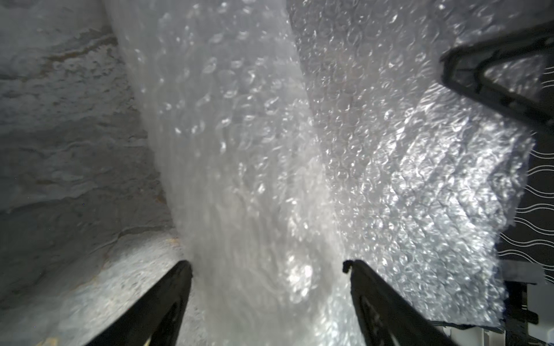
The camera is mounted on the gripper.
distance from pixel 385,209 to pixel 88,151? I need it in inches. Tell me briefly.

Around 7.2 in, point to point.

Is pixel 88,151 more distant from the camera than 2 in?

Yes.

i need the depth for pixel 60,38
I need it in inches. Answer in a sentence.

Its depth is about 3.9 in.

